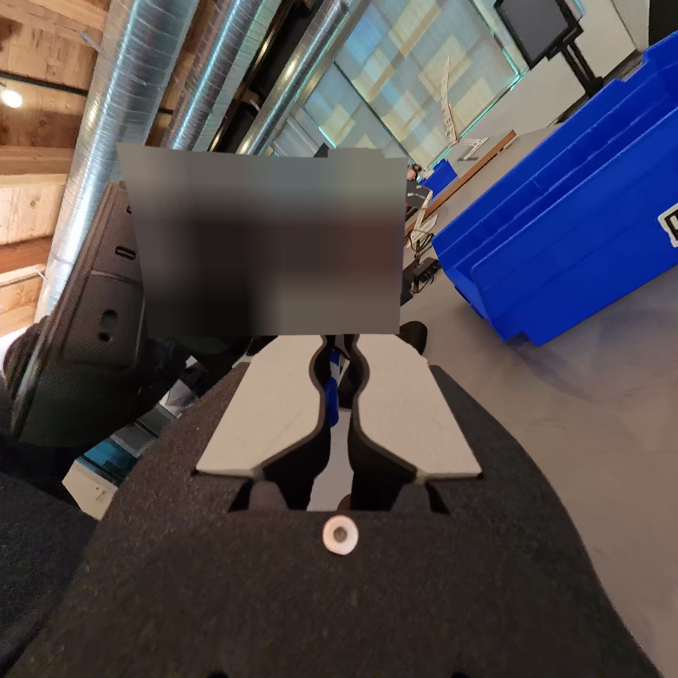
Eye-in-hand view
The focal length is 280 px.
Estimate the distance from the camera to the grey worktop at (550,403).
Answer:
21.0 cm.
Is it the case that pixel (369,358) lies farther from the camera than pixel (79,118)? Reply YES or NO.
Answer:
NO.
What's the distance to pixel (628,260) from the camera position?
Answer:
21.4 cm.
pixel (459,297) further than 75 cm from cam
Reply YES or NO.
Answer:
NO.
Pixel (102,251) — depth?
Answer:
9.6 cm.
Pixel (311,129): more than 700 cm from the lens or not? Reply YES or NO.
Answer:
NO.
What's the distance from my viewpoint to pixel (515,180)?
Answer:
36.6 cm.
